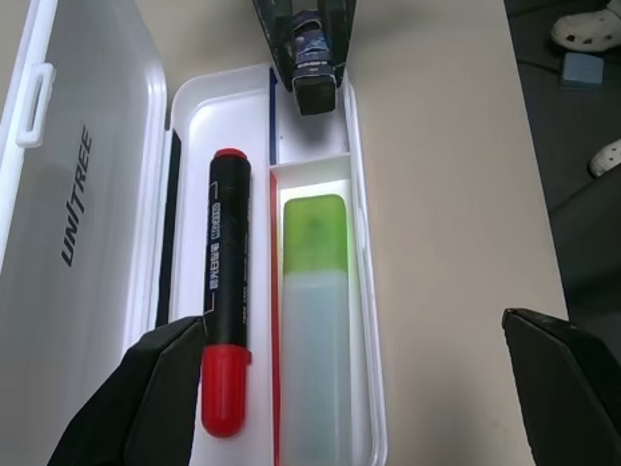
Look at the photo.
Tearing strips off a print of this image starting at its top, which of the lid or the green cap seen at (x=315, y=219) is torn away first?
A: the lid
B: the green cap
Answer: B
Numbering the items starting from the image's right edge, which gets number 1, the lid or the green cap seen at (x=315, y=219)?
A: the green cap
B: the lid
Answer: A
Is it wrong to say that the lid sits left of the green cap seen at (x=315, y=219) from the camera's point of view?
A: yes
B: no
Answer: B
